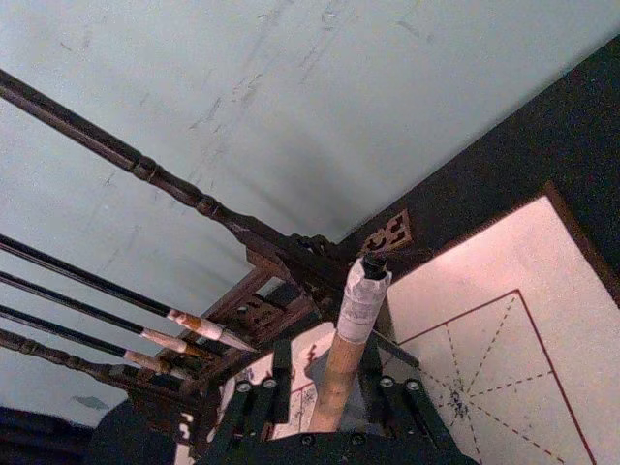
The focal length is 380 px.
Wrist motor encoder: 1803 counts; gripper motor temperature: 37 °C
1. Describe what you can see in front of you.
A dark, carved wooden rack stands against a pale, scuffed wall, with several brushes hanging from it. A light wooden rod with a white wrapping near its dark tip is between my black gripper fingers. Below is a white sheet marked with red lines and dashed guide lines, with a dark ink mark on it.
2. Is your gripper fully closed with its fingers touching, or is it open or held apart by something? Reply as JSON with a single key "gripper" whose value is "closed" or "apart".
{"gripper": "apart"}
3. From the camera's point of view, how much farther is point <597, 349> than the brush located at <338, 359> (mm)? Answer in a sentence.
Relative to the camera, point <597, 349> is deeper than the brush located at <338, 359> by 33 millimeters.
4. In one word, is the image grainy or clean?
Grainy
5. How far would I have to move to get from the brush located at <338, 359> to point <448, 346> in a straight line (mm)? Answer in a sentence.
A string stretched from the brush located at <338, 359> to point <448, 346> would measure 126 millimeters.
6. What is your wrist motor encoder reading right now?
My wrist motor encoder reads 1803 counts.
